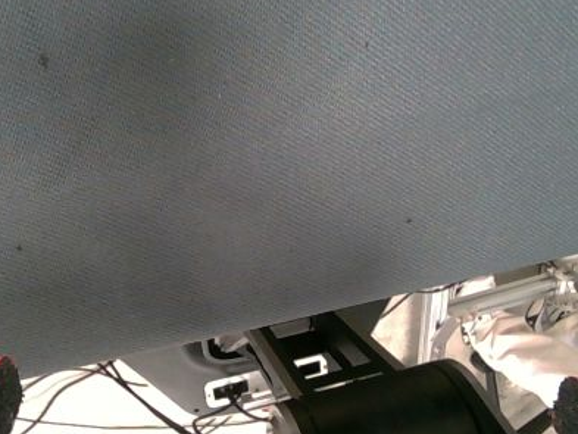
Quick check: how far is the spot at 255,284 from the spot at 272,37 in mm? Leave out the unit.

67

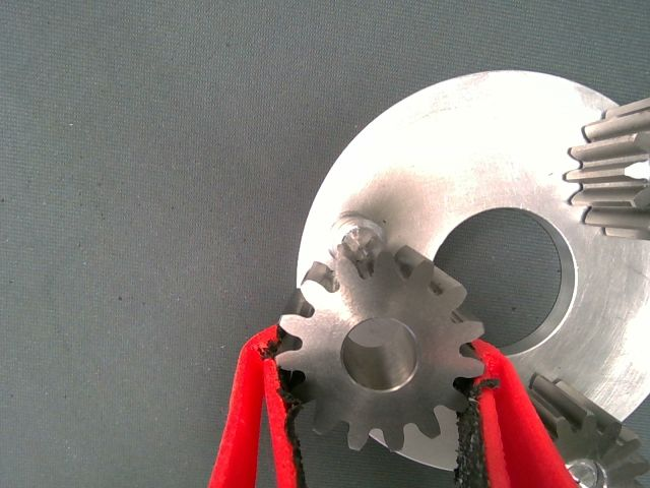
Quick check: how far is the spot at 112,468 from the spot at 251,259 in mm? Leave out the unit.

90

